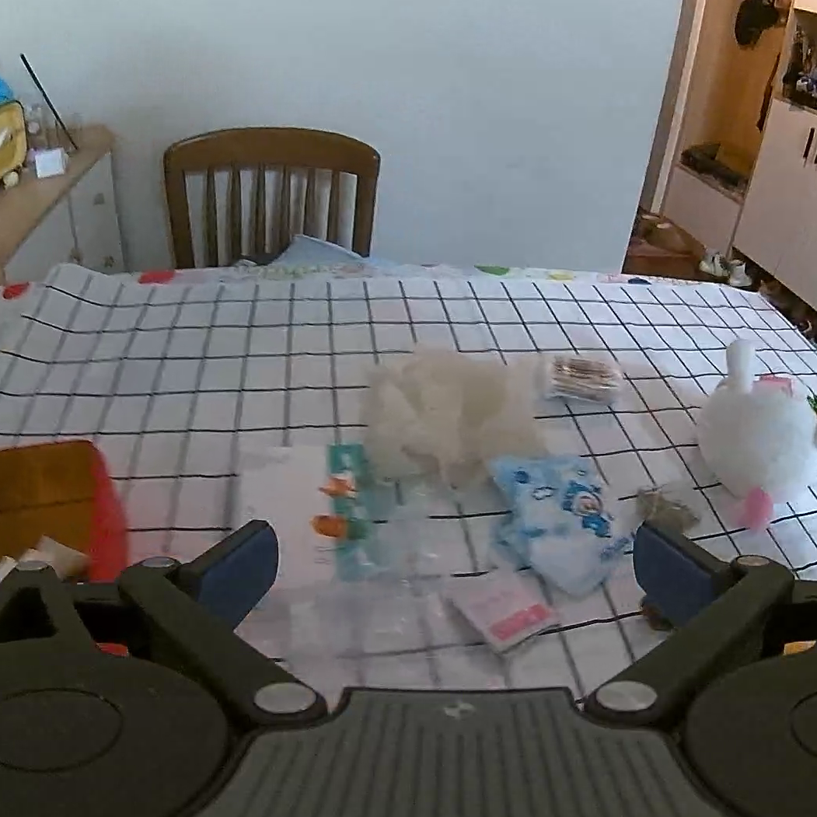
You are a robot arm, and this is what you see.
### Which of the two, the brown wooden chair at [274, 197] or the light blue printed soft pouch at [559, 511], is further from the camera?
The brown wooden chair

### How far is the small pink-and-white sachet at [507, 611] from me, looking through this camera?
311 millimeters

### I want to know how far the white plush rabbit toy at [762, 437] is from the camera.
380 millimeters

### What's the actual width across the light blue printed soft pouch at [559, 511]?
79 millimeters

